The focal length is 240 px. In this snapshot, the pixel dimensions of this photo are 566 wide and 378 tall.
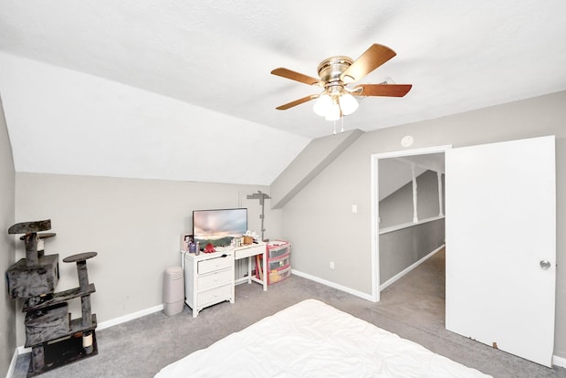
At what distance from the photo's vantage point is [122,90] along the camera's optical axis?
198 centimetres

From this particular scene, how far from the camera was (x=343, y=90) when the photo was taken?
1.49 m

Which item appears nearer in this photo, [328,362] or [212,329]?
[328,362]

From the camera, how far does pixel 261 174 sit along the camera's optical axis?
4013mm

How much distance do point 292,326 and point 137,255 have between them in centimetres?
221

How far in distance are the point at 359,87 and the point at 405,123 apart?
1.85m

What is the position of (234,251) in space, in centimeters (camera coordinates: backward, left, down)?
(-334, 68, 88)

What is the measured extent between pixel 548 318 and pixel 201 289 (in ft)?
11.3

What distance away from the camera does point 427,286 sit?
12.2 feet

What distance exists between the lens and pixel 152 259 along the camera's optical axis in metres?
3.00

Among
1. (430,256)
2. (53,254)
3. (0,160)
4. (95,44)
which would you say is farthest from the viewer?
(430,256)

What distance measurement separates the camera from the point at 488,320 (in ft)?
7.58

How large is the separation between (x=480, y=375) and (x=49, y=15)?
283 centimetres

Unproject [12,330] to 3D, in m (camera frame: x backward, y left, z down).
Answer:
(-2.07, 2.34, 1.23)

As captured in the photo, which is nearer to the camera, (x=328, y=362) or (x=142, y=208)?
(x=328, y=362)

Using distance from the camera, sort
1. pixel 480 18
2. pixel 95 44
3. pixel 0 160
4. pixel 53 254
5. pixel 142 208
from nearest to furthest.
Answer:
pixel 480 18 < pixel 95 44 < pixel 0 160 < pixel 53 254 < pixel 142 208

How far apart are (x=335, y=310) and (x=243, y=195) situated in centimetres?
254

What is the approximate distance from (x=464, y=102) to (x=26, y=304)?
4.27m

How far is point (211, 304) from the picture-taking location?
3.05 metres

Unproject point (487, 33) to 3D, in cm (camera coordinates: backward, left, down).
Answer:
(-130, -114, -86)

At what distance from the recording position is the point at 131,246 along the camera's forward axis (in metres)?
2.85

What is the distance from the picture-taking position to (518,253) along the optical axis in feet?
7.04

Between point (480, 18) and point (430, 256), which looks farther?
point (430, 256)
